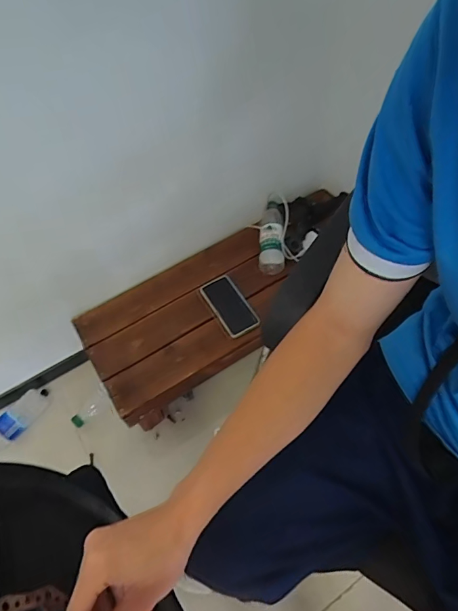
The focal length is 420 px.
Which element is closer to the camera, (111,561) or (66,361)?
(111,561)

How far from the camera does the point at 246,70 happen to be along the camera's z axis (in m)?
0.686

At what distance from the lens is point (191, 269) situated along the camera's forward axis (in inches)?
42.08

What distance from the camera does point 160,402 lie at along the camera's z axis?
0.931 m

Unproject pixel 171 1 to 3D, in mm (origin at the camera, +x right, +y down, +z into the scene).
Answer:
(-61, -322, 442)

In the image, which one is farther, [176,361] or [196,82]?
[176,361]

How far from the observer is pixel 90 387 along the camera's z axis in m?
1.121

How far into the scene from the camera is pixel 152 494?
1.006 m

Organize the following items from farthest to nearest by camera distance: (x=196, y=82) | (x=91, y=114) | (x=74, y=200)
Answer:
(x=74, y=200)
(x=196, y=82)
(x=91, y=114)

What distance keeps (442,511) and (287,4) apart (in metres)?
0.721

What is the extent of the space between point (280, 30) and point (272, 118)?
0.188 m

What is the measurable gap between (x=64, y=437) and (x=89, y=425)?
0.065 meters

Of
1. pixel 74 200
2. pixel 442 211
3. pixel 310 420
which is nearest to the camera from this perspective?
pixel 442 211

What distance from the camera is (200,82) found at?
2.064 ft

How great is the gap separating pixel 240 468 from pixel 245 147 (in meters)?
0.679

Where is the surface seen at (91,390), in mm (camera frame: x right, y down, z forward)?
(-364, 225, 1101)

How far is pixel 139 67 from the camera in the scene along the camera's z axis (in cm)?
50.9

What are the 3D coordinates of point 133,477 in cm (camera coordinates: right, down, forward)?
(-23.0, 41.7, 100.9)

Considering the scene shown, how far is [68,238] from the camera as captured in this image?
2.710 feet

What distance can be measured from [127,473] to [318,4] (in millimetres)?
1036

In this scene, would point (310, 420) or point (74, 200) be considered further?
point (74, 200)

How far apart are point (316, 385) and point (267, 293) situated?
625mm

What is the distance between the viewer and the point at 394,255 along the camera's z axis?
12.61 inches
